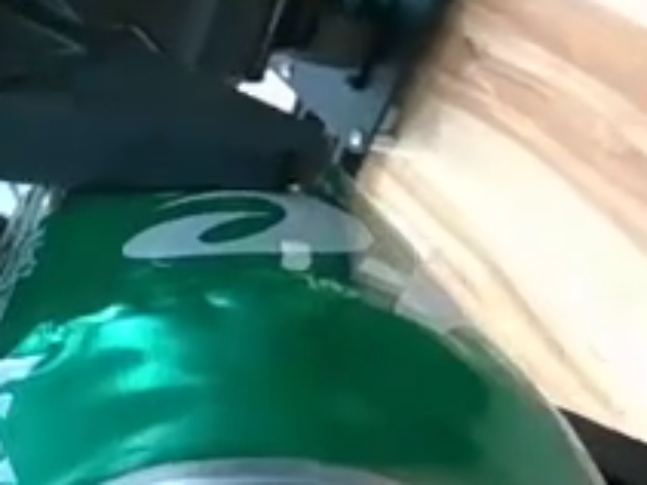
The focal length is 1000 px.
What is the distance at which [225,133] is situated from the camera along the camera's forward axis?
0.118 m

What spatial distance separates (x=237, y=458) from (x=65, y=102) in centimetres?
6.3

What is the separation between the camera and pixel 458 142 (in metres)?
0.606

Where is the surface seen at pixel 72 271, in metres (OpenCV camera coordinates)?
(-0.024, 0.003, 0.093)

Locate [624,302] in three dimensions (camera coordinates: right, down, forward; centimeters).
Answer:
(13.7, 2.9, 50.2)

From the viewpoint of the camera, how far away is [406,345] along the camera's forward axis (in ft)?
0.266

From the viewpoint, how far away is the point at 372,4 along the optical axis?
623 millimetres

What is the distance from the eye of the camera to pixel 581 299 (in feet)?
1.711

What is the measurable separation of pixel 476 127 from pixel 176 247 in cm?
51.5

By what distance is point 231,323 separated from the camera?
0.258 feet

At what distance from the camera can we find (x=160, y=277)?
3.39 inches

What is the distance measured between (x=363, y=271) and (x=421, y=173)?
0.542m

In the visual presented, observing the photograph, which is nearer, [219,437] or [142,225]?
[219,437]

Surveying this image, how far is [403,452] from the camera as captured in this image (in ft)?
0.238

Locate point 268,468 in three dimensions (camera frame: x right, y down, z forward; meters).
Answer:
(-0.004, 0.016, 0.069)

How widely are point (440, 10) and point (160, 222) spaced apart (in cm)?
54.4

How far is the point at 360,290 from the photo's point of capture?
0.087m

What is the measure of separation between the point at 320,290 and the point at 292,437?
1.7 centimetres

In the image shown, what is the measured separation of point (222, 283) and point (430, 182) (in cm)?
54.3
